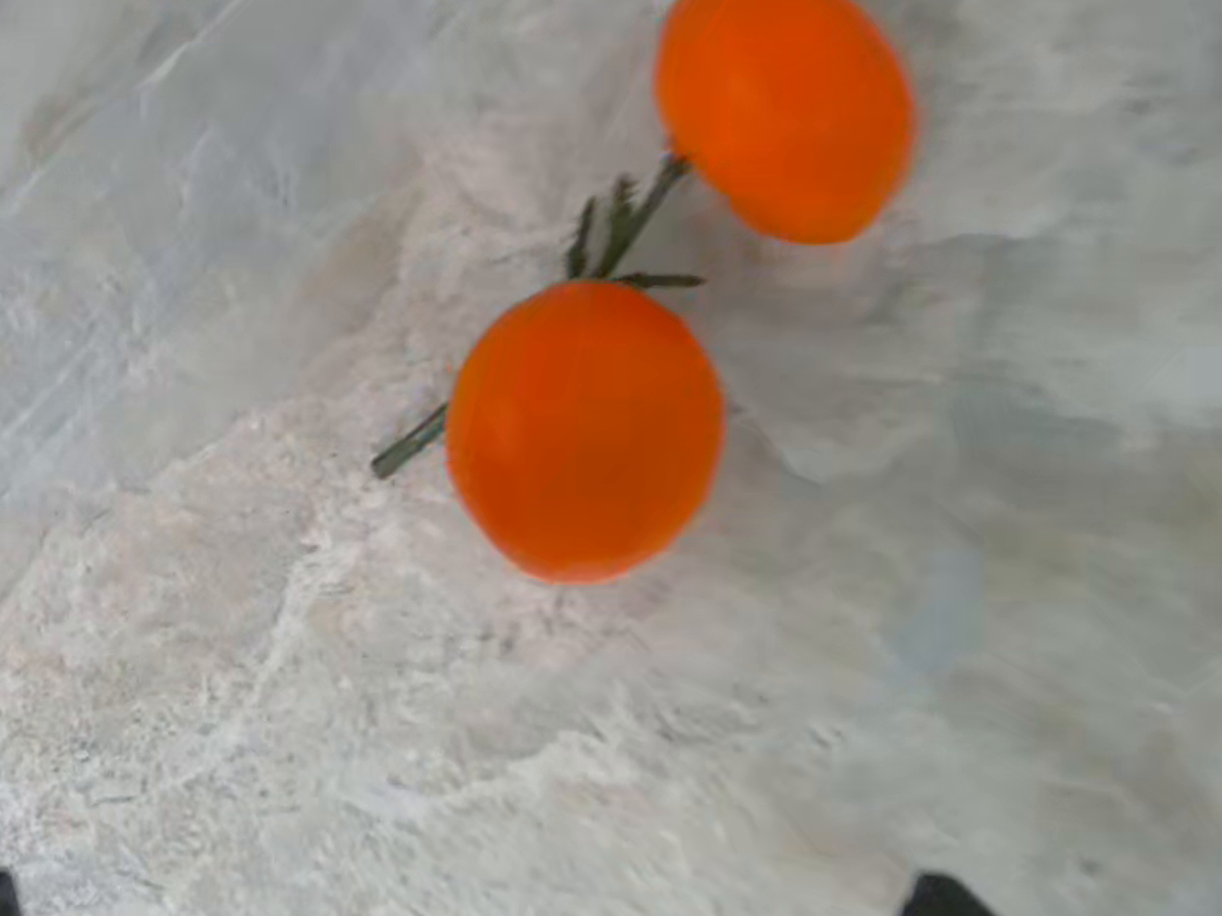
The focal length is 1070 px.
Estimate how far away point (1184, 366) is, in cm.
17.3
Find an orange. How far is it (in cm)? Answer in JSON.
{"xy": [788, 108], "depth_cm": 16.6}
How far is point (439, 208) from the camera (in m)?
0.205
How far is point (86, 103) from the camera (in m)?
0.228
